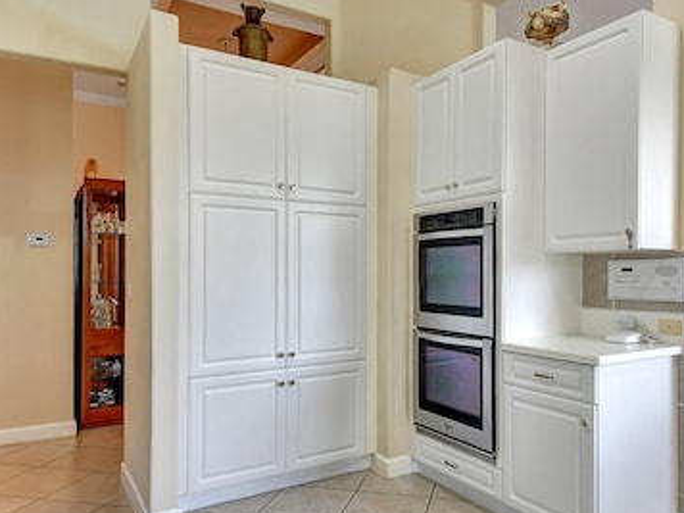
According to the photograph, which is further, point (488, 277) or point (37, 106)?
point (37, 106)

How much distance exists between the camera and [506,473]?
101 inches

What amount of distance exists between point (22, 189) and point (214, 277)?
211 cm

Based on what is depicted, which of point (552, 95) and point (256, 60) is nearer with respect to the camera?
point (552, 95)

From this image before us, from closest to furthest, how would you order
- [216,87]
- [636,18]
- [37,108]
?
1. [636,18]
2. [216,87]
3. [37,108]

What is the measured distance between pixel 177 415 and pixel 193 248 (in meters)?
0.80

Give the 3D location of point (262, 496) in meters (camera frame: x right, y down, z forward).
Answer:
(-0.41, 1.27, 3.03)

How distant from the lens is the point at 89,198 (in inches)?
179

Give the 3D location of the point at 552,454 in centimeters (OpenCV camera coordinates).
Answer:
(90, 84, 233)

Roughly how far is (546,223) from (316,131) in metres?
1.34

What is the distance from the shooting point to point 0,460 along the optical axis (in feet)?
12.3

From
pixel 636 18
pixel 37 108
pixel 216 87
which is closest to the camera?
pixel 636 18

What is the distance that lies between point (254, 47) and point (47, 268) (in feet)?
7.28

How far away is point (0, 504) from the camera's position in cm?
304

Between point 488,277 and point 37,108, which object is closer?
point 488,277

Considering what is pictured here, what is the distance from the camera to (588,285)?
113 inches

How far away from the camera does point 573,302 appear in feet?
9.45

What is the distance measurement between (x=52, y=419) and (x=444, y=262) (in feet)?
10.1

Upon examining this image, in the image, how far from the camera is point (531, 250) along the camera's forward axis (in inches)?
107

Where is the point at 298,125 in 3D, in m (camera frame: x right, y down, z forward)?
(-0.22, -0.70, 3.14)

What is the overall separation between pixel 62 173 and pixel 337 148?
2237 mm

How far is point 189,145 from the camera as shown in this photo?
2.85m

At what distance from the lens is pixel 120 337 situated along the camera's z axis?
4628 mm
